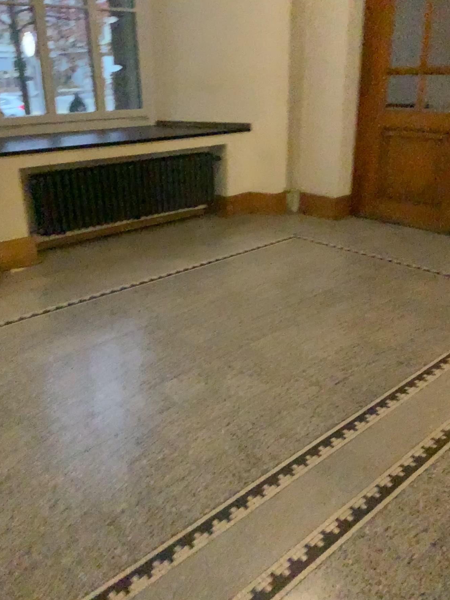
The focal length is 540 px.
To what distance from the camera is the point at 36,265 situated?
172 inches

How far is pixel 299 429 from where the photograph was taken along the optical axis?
2343 millimetres

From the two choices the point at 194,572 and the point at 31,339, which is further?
the point at 31,339

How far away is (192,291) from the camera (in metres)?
3.82

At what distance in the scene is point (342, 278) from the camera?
4.01m

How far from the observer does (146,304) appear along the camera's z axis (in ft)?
11.9

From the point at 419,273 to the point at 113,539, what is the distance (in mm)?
3067

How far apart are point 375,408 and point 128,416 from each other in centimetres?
112

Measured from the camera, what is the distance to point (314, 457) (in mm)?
2167

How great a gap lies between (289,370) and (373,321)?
0.80 meters

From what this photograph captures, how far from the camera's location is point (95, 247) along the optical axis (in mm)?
4758

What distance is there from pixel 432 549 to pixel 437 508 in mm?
185

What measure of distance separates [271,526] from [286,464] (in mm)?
315

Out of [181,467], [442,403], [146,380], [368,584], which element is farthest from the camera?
[146,380]

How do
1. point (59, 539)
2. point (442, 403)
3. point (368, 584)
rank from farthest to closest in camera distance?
point (442, 403)
point (59, 539)
point (368, 584)

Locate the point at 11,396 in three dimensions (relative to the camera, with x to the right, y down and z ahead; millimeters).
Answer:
(-1031, 462, 2628)

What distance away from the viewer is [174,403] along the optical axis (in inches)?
100

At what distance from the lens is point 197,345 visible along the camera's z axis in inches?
121

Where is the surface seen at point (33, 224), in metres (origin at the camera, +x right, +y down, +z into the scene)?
(-1.56, -0.61, 4.42)

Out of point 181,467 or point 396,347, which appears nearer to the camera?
point 181,467

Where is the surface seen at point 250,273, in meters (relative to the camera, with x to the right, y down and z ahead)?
(0.20, -0.20, 4.13)

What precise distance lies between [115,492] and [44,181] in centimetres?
310
